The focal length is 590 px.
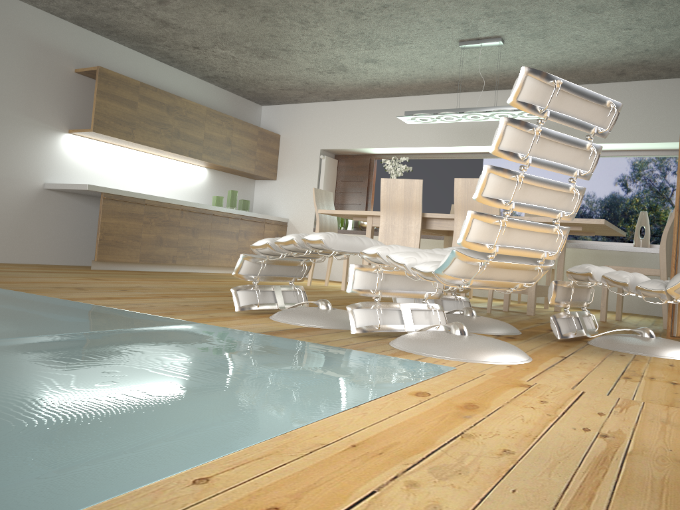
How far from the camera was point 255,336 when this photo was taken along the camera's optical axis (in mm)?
2222

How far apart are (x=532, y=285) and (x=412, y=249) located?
50cm

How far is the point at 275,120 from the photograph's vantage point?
8563 mm

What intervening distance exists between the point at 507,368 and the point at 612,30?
13.6 ft

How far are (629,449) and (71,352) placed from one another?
140 centimetres

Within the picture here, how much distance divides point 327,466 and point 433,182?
7022 mm

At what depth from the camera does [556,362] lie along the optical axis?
220cm

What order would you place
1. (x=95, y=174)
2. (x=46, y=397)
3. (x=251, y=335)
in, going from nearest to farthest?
(x=46, y=397), (x=251, y=335), (x=95, y=174)

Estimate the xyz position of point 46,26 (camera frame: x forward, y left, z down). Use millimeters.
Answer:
(5719, 2855, -2045)

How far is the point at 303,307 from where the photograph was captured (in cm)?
296

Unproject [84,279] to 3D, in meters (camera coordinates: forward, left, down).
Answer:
(4.29, 1.87, 0.31)

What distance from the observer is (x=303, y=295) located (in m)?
3.30

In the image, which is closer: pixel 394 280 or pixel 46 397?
pixel 46 397

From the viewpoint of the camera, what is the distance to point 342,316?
9.06ft

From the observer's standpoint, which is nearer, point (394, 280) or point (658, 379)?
point (658, 379)

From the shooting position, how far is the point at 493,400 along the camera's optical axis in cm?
147

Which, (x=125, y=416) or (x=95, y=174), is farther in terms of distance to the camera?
(x=95, y=174)

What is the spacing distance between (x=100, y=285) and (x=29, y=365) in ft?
8.56

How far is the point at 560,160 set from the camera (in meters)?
2.05

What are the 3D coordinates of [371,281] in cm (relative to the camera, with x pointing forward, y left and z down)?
(250, -13, 19)

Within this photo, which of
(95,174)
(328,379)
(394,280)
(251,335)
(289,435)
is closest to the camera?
(289,435)

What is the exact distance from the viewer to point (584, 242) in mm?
6745

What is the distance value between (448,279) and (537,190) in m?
0.44
